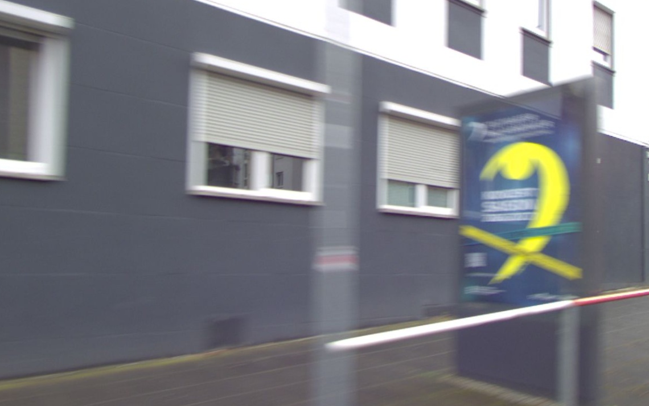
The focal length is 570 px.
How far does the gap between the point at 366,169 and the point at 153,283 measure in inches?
131

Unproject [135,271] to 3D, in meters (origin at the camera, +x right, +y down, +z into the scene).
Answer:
(-1.98, 0.69, 5.99)

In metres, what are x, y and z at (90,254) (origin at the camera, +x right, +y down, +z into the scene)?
(-2.34, 0.50, 5.74)

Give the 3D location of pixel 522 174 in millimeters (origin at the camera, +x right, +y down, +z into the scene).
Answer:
(1744, -240, 4899)

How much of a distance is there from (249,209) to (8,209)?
2.50 m

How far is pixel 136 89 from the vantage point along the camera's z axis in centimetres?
608

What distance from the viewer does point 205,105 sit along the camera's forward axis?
6594mm

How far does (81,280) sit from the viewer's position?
569cm

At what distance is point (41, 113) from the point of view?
570 cm

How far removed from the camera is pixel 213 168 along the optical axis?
9630 millimetres

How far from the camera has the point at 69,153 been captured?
5719 mm

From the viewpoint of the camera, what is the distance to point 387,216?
8.18 meters

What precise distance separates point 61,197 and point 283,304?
2.79 metres

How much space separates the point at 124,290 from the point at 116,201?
0.89 m

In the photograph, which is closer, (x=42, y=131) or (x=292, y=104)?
(x=42, y=131)

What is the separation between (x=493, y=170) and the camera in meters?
5.16

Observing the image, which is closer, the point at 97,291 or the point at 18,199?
the point at 18,199

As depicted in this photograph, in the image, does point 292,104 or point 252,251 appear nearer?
point 252,251

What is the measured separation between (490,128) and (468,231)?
945mm

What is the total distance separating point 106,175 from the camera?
5.85 metres

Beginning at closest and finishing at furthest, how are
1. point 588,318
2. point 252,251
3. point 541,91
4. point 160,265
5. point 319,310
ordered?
point 541,91 → point 160,265 → point 252,251 → point 319,310 → point 588,318

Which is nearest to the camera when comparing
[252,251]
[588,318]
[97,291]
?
[97,291]

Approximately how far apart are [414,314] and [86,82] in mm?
5254
